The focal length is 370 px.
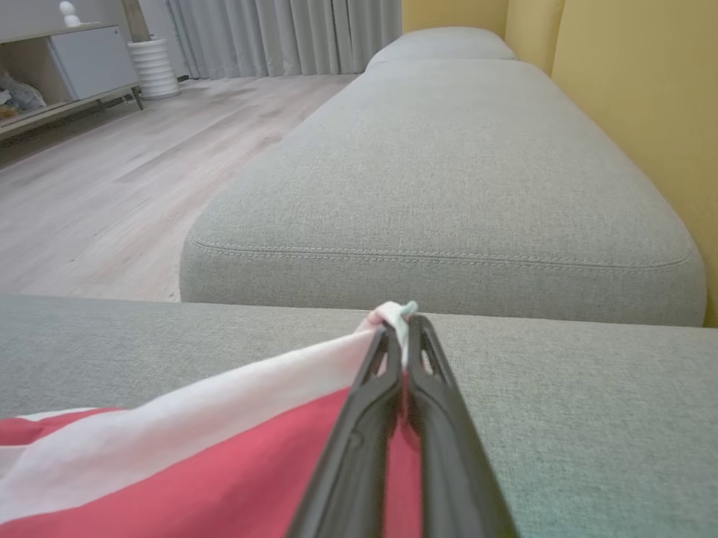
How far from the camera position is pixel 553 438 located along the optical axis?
0.461 feet

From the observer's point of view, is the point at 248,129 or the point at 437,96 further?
the point at 248,129

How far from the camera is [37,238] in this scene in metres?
1.218

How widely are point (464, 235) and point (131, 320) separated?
0.887ft

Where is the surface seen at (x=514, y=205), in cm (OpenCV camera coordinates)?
(15.6, -6.4, 36.3)

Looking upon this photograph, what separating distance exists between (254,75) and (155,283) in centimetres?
292.1

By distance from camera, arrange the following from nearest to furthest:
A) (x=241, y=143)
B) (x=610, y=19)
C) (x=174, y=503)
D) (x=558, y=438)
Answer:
(x=174, y=503), (x=558, y=438), (x=610, y=19), (x=241, y=143)

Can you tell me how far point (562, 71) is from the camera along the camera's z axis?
0.972 metres

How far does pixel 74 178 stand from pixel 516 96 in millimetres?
1738

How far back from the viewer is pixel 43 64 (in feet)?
6.832

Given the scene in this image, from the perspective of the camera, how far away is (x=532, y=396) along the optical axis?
160 millimetres

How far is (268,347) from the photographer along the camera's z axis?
20.8cm

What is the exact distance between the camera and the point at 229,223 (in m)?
0.412

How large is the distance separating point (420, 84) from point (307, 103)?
1.750 meters

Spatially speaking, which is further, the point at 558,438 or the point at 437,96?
the point at 437,96

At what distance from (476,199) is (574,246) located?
0.106 metres

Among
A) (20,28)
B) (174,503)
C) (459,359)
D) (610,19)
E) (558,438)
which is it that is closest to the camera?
(174,503)

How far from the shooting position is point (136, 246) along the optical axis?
1.105 metres

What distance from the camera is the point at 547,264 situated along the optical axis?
12.70 inches

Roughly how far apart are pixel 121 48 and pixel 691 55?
288.3 centimetres

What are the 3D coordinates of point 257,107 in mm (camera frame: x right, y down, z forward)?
(-608, -980, 2395)

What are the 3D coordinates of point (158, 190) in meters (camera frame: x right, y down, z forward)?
(-0.722, -0.282, 1.436)

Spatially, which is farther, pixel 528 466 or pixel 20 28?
pixel 20 28
